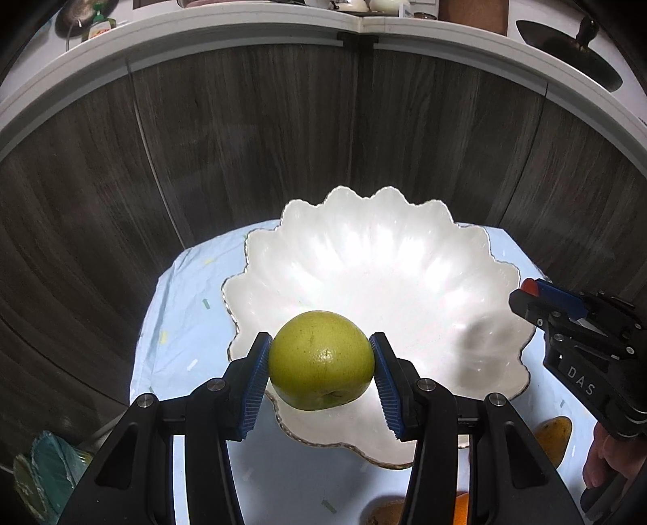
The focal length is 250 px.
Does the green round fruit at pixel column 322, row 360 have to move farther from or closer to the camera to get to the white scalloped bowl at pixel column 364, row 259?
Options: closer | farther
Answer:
farther
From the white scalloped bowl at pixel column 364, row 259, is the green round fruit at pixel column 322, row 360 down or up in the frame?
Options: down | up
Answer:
down
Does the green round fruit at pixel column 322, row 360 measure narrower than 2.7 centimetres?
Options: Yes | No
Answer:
No
